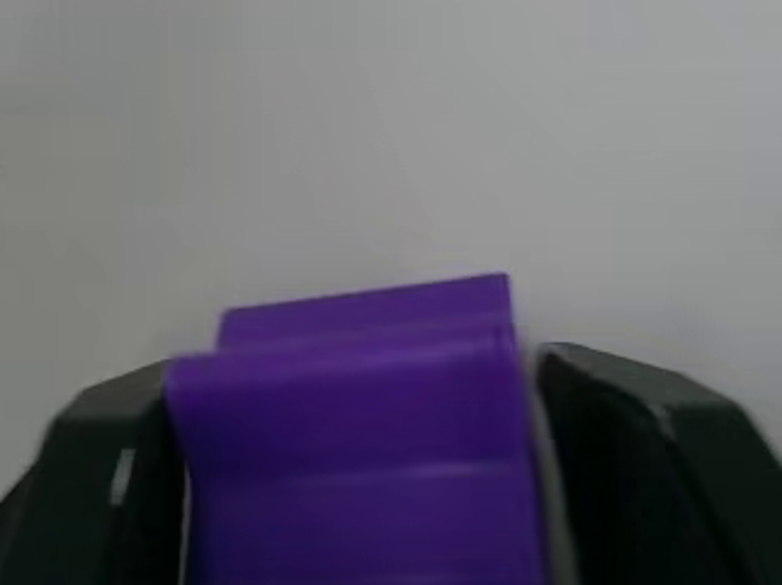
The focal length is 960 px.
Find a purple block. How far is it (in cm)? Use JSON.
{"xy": [355, 426], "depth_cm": 8.3}
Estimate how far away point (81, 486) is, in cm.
7.1
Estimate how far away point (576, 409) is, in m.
0.09
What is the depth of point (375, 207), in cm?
11.9
